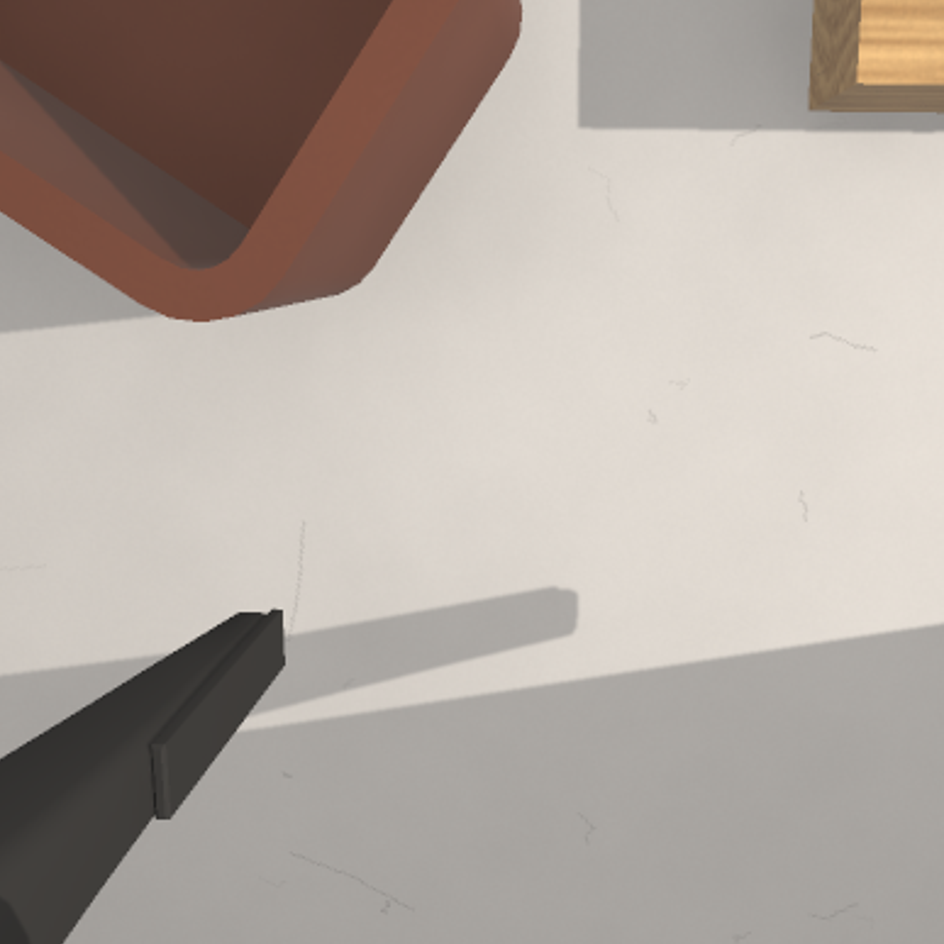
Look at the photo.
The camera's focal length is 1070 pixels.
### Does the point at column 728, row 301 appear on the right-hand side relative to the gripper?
yes

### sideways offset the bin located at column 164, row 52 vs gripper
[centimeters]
For the bin located at column 164, row 52: 8.0 cm left.

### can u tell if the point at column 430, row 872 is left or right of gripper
Left, I think.

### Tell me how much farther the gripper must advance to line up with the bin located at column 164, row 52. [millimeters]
About 48 mm, forward only.

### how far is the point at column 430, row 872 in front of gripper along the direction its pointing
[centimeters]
Looks like 5.2 cm.

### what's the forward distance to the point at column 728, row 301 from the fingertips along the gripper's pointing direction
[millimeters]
About 53 mm along the axis.

